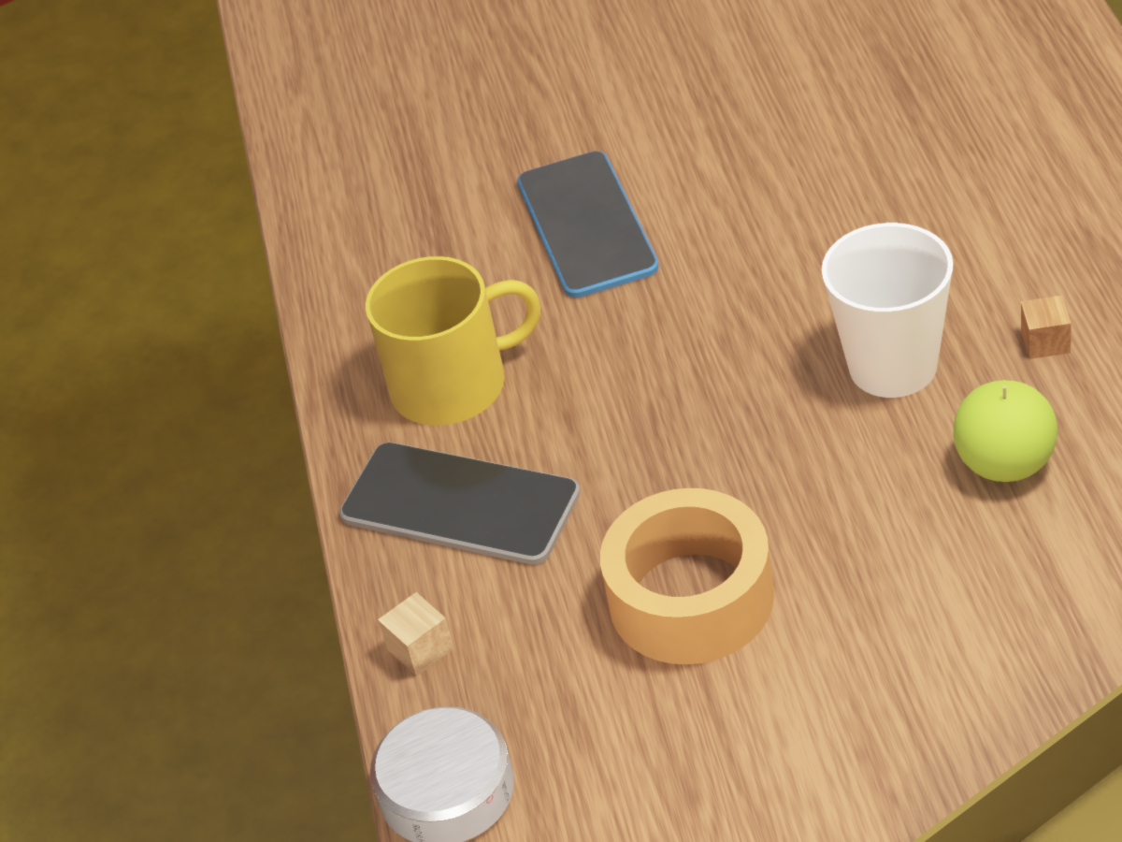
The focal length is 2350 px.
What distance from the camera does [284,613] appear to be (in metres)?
2.809

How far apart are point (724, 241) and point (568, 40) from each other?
0.977ft

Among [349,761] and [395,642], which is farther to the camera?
[349,761]

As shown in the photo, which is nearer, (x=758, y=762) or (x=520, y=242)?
(x=758, y=762)

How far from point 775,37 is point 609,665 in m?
0.655

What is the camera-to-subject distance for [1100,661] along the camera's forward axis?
1.452m

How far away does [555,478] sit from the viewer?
161.5 centimetres

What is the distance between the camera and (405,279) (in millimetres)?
1682

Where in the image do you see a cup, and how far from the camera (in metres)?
(889,280), 1.641 metres

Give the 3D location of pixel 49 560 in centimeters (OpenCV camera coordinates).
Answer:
(-63.8, 17.4, 292.5)

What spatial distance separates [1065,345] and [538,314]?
37.2 cm

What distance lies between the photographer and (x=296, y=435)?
3.016 metres

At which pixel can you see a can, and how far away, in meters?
(442, 776), 1.420 meters

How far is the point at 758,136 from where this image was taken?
185.1cm

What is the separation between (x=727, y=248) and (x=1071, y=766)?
1.812ft

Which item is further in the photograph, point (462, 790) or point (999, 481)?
point (999, 481)

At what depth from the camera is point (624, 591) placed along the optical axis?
1483 millimetres

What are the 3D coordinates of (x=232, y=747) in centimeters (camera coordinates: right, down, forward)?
(-37.5, 37.2, 268.0)

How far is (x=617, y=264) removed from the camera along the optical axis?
5.767 ft
